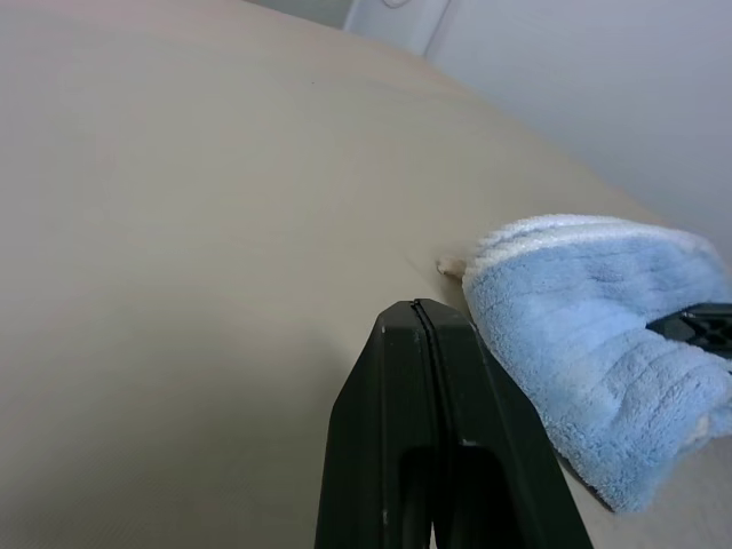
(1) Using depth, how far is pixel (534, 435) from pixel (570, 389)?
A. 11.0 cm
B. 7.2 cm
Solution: A
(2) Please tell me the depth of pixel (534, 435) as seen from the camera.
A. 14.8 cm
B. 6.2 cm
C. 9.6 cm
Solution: B
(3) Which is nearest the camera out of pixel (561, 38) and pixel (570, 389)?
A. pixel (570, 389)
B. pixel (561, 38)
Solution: A
